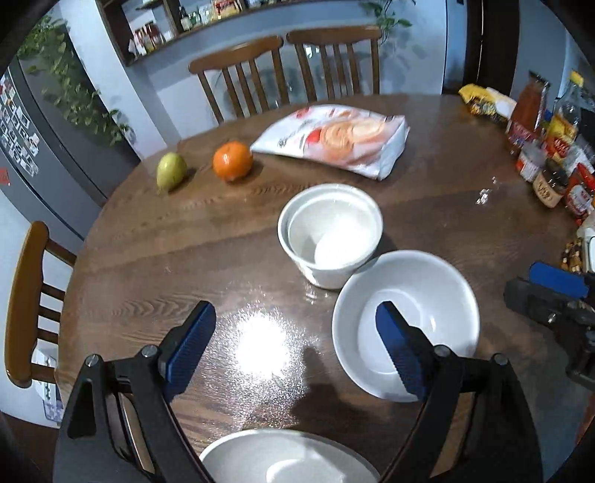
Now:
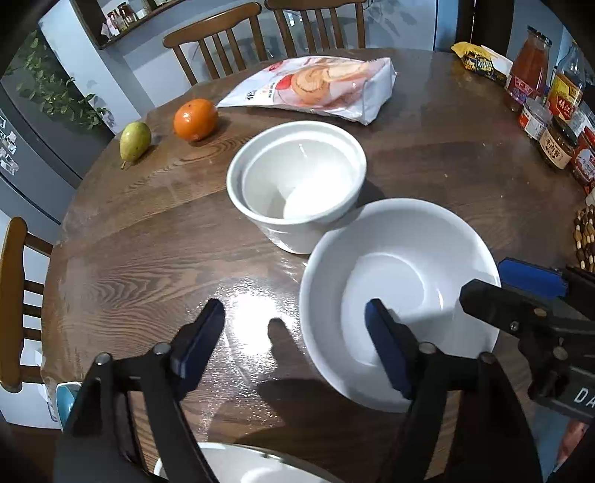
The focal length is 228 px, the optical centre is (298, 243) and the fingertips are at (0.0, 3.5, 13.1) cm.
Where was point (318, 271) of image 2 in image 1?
[345, 303]
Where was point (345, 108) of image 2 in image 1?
[365, 166]
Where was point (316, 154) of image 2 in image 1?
[343, 212]
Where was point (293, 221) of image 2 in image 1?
[330, 268]
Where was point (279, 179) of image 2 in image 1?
[313, 229]
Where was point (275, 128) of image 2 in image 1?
[312, 189]
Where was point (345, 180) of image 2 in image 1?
[366, 236]
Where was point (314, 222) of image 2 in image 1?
[343, 269]
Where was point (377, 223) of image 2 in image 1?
[389, 269]
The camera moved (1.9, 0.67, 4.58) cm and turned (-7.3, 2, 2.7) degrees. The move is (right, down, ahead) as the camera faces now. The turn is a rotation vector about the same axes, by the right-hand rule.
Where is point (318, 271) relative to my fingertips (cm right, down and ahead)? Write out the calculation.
Match in image 1: (345, 303)
Lens distortion: too large to triangulate
Estimated depth ~ 11.8 cm
Right of the camera = (x - centre x) * depth / focal length = (318 - 298) * 11.8 / 228 = 1.0 cm
Down from the camera = (y - centre y) * depth / focal length = (271 - 243) * 11.8 / 228 = 1.4 cm
From the fingertips = (right, down, depth) - fingertips = (1.0, 1.4, 11.8) - (0.0, 3.5, 13.1) = (1.0, -2.1, -1.3) cm
Between the fingers? no
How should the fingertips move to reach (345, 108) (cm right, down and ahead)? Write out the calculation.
Match in image 1: (365, 166)
Lens distortion: too large to triangulate
Estimated depth ~ 19.5 cm
Right of the camera ~ 4.6 cm
Down from the camera ~ -13.4 cm
From the fingertips = (right, down, depth) - fingertips = (4.6, -13.4, 19.5) - (0.0, 3.5, 13.1) = (4.6, -16.9, 6.4) cm
Between the fingers? no
